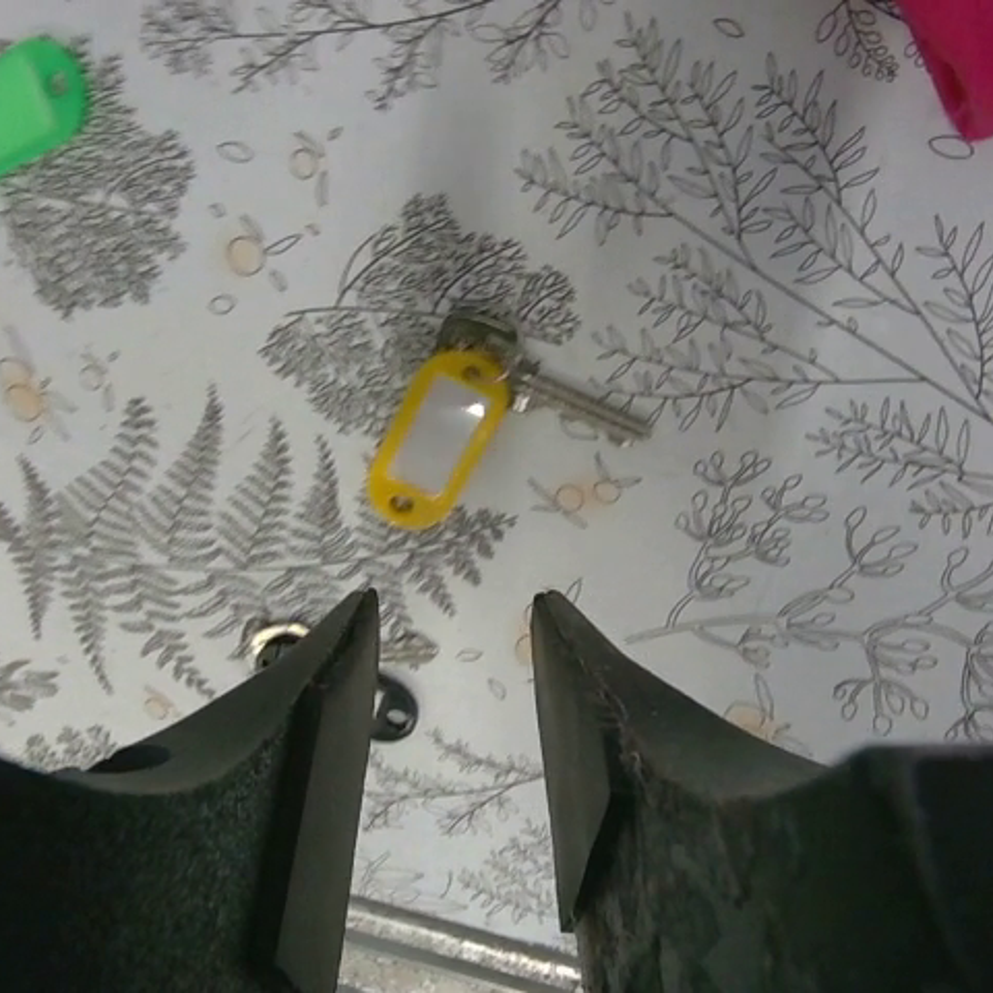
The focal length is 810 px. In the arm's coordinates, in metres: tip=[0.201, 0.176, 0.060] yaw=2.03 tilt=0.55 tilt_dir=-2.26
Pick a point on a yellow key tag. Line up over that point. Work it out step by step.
Yellow key tag: at (456, 404)
Spot straight below the gripper: (511, 503)
Gap right in the image ~ -0.013 m
Gap up in the image ~ 0.025 m
Image right, in the arm's axes = (cos(yaw), sin(yaw)) = (cos(2.03), sin(2.03)) = (-0.443, 0.896)
Image up, in the arm's axes = (-sin(yaw), cos(yaw)) = (-0.896, -0.443)
Move = gap right * image right + gap up * image up = -0.013 * (-0.443, 0.896) + 0.025 * (-0.896, -0.443) = (-0.017, -0.023) m
Goal = tip + move = (0.201, 0.176) + (-0.017, -0.023) = (0.184, 0.153) m
Distance to move = sqrt((-0.017)**2 + (-0.023)**2) = 0.029 m
Lined up before moving (within 0.02 m)? 0.029 >= 0.02, so no
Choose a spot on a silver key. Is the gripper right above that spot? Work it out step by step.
Silver key: at (464, 329)
Spot straight below the gripper: (511, 503)
Gap right in the image ~ -0.012 m
Gap up in the image ~ 0.042 m
Image right, in the arm's axes = (cos(yaw), sin(yaw)) = (cos(2.03), sin(2.03)) = (-0.443, 0.896)
Image up, in the arm's axes = (-sin(yaw), cos(yaw)) = (-0.896, -0.443)
Move = gap right * image right + gap up * image up = -0.012 * (-0.443, 0.896) + 0.042 * (-0.896, -0.443) = (-0.032, -0.029) m
Goal = tip + move = (0.201, 0.176) + (-0.032, -0.029) = (0.169, 0.147) m
Distance to move = sqrt((-0.032)**2 + (-0.029)**2) = 0.043 m
Lined up (within 0.02 m)? 0.043 >= 0.02, so no
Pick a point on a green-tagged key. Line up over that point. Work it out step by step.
Green-tagged key: at (23, 102)
Spot straight below the gripper: (511, 503)
Gap right in the image ~ -0.114 m
Gap up in the image ~ 0.091 m
Image right, in the arm's axes = (cos(yaw), sin(yaw)) = (cos(2.03), sin(2.03)) = (-0.443, 0.896)
Image up, in the arm's axes = (-sin(yaw), cos(yaw)) = (-0.896, -0.443)
Move = gap right * image right + gap up * image up = -0.114 * (-0.443, 0.896) + 0.091 * (-0.896, -0.443) = (-0.031, -0.142) m
Goal = tip + move = (0.201, 0.176) + (-0.031, -0.142) = (0.170, 0.034) m
Distance to move = sqrt((-0.031)**2 + (-0.142)**2) = 0.145 m
Lined up before moving (within 0.02 m)? 0.145 >= 0.02, so no
